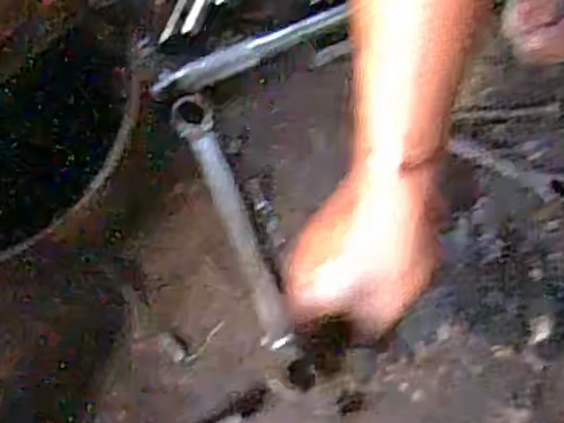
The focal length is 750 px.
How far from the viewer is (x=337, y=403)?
26.36 inches

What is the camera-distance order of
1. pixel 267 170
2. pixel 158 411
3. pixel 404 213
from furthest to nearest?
pixel 267 170
pixel 158 411
pixel 404 213

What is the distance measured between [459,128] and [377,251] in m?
0.404

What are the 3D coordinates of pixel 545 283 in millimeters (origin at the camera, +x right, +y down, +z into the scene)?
(239, 66, 711)

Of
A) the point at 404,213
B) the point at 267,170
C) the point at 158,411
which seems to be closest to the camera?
the point at 404,213

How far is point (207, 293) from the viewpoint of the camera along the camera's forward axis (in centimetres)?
69.8

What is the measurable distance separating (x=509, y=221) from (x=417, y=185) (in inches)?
15.56

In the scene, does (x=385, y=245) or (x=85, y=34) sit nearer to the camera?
(x=385, y=245)

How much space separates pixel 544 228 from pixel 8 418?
0.512m

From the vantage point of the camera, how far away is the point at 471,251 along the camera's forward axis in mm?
722

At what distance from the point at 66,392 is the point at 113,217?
16.6cm

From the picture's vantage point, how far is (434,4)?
324 mm

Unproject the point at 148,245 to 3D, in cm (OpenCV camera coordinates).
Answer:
(-12.6, 3.3, 70.6)

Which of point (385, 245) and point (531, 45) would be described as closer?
point (385, 245)

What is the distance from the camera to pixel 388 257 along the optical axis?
37.6 cm

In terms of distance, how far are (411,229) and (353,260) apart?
3.3 centimetres

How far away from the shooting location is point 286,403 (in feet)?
2.191

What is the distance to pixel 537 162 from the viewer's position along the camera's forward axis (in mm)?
743

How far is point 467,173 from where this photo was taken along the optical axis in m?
0.738

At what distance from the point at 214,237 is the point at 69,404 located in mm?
202

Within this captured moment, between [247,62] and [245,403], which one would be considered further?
[247,62]

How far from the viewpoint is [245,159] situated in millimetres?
744

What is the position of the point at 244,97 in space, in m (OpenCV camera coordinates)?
(-0.038, -0.114, 0.751)
